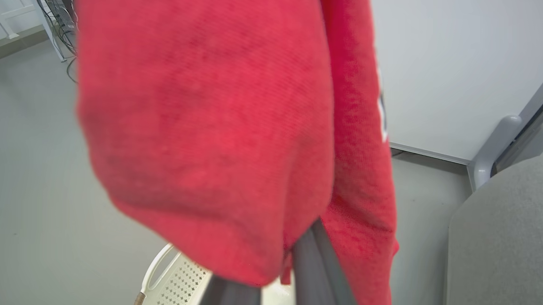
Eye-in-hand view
The distance from the camera to the spot at (31, 249) exceeds that to the spot at (500, 115) by 4.2 inches.
distance from the spot at (31, 249) to the spot at (497, 273) is roughly 39.8 inches
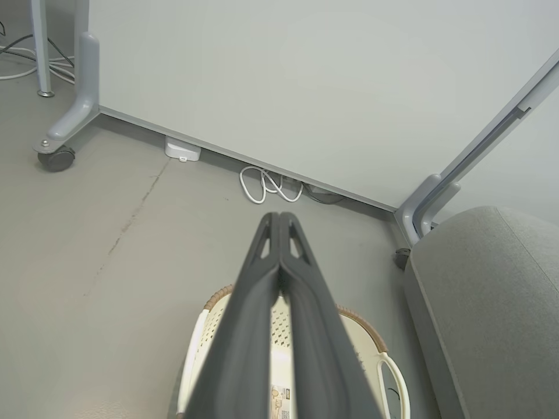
distance from the spot at (71, 153) to the spot at (393, 222) is roughly 37.7 inches
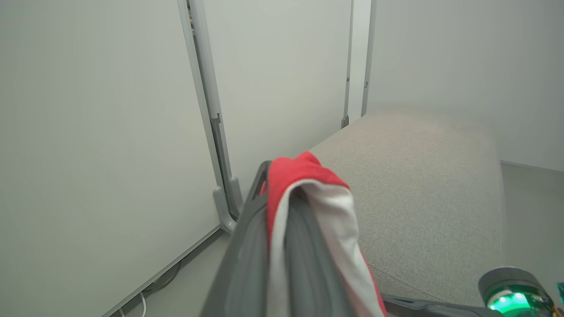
distance from the spot at (110, 84) to the spot at (304, 124) is roughly 34.3 inches
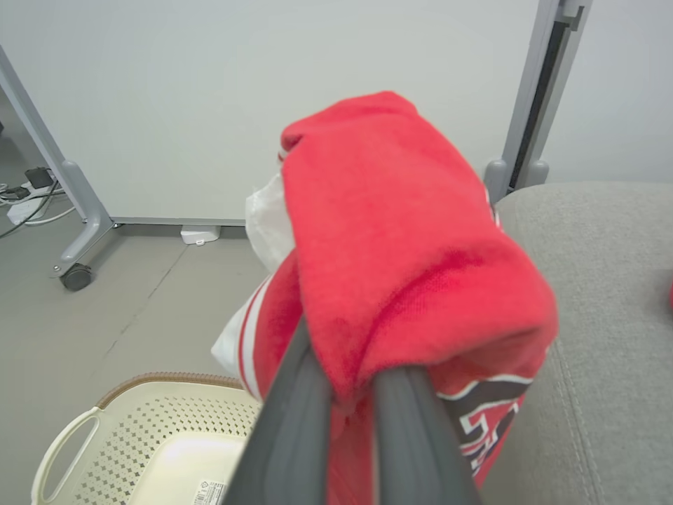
distance from the spot at (519, 24) to the spot at (152, 112) is roughly 26.8 inches
